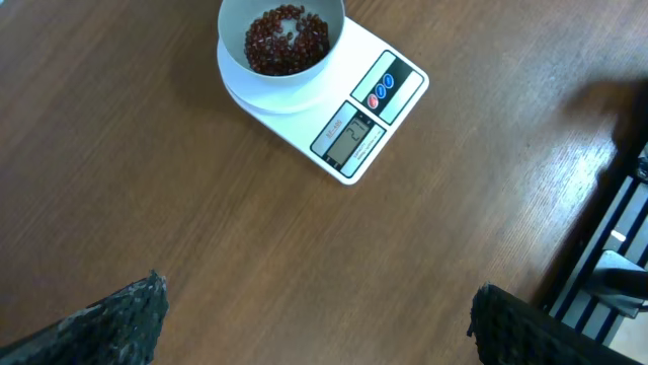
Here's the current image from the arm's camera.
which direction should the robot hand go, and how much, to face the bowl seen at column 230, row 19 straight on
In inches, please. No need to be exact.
left 4, then up 3
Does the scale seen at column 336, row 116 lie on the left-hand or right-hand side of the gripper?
right
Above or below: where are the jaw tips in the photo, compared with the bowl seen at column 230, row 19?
below
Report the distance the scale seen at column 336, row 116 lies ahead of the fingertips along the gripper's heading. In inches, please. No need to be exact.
11
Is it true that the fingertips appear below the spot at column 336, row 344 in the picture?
no
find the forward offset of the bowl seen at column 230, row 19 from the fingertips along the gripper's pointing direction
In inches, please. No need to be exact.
11
